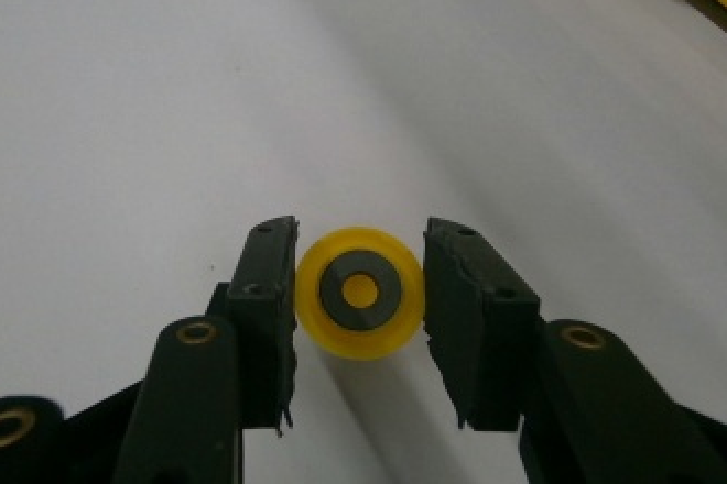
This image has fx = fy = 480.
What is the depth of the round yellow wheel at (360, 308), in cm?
8.7
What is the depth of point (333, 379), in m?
0.125
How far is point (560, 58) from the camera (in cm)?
16.6
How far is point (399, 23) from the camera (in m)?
0.175
